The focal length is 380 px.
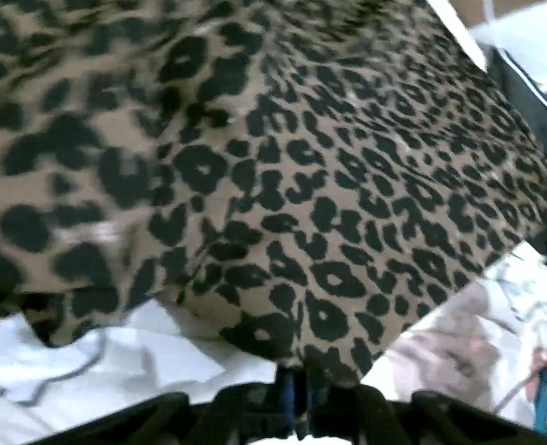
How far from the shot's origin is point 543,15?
404mm

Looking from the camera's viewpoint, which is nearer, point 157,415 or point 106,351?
point 157,415

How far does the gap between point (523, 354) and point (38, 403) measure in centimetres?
55.7

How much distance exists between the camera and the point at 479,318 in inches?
13.67

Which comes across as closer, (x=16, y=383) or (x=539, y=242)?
(x=16, y=383)

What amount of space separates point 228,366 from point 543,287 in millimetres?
542

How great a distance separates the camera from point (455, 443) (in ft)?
0.197

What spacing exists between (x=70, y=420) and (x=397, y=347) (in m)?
0.237

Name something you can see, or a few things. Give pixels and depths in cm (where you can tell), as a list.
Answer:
- leopard cloth (208, 136)
- white bedding (61, 378): 14.0 cm

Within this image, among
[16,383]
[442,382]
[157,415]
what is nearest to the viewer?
[157,415]

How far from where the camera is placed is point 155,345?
0.553 ft

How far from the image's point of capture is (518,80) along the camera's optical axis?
0.479 metres

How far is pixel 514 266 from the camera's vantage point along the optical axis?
16.42 inches

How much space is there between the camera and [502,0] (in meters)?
0.407

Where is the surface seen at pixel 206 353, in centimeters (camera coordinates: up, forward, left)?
(-6.7, 18.2, 3.6)

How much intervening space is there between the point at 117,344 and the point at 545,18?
2.259 ft

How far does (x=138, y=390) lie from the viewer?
159 millimetres

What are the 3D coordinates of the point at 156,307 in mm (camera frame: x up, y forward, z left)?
(-40, 173, 58)
